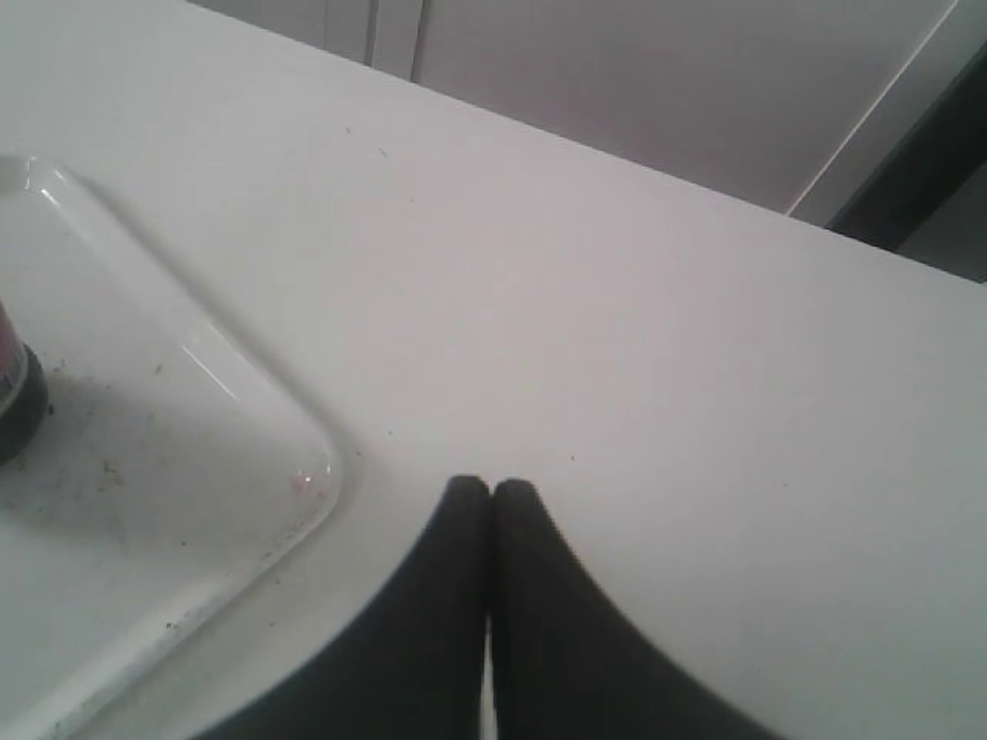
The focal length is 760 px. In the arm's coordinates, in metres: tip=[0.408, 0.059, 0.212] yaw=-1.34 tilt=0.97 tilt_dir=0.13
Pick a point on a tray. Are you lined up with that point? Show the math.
Tray: pixel (176, 470)
Where the gripper would land, going straight down: (392, 734)
Gap right in the image ≈ -0.100 m
Gap up in the image ≈ 0.098 m
Image right, in the arm's axes = (cos(yaw), sin(yaw)) = (cos(-1.34), sin(-1.34)) = (0.229, -0.973)
Image up, in the arm's axes = (-sin(yaw), cos(yaw)) = (0.973, 0.229)
Move = gap right * image right + gap up * image up = -0.100 * (0.229, -0.973) + 0.098 * (0.973, 0.229) = (0.072, 0.120) m
New position = tip + move = (0.408, 0.059) + (0.072, 0.120) = (0.480, 0.179) m
Distance to move = sqrt(0.072^2 + 0.120^2) = 0.140 m
Lined up (within 0.02 m)? 0.140 >= 0.02, so no
